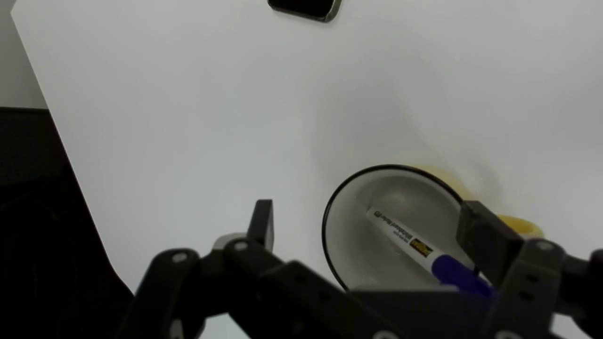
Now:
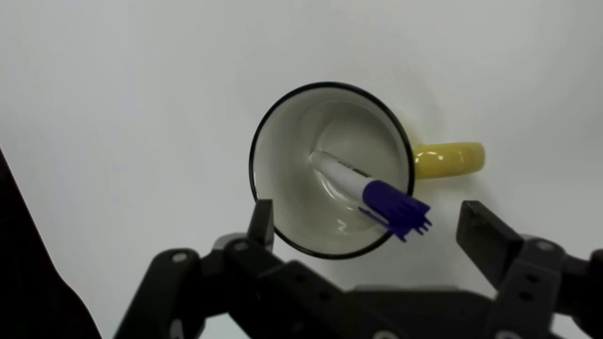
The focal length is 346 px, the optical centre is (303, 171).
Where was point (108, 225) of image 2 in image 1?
[164, 233]
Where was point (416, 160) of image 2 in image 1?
hidden
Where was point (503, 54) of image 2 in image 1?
[567, 136]
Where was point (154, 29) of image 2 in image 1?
[223, 62]
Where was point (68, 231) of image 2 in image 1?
[125, 233]
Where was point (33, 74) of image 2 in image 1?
[101, 86]
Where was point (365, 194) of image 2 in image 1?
[433, 270]
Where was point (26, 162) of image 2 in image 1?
[89, 164]
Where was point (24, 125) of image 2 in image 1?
[90, 131]
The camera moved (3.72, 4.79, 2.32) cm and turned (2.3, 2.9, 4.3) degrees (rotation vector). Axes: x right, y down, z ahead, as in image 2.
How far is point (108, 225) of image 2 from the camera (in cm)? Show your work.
Same point in image 1: (164, 233)
Lens distortion: small
Without the rotation = (164, 233) rotated by (-2.3, -2.9, -4.3) degrees = (148, 260)
Disparity in x = 148 - 108 = 40 px
Pixels from centre = 148 - 303 = -155 px
Depth = (focal length * move right - pixels from centre * move ahead) / disparity = (346 * 3.72 - (-155) * 2.32) / 40 = (1287.12 - (-359.6)) / 40 = 1646.72 / 40 = 41.2 cm
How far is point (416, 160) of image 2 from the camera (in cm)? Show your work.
Same point in image 1: hidden, so can't triangulate
Estimated depth: about 17.3 cm
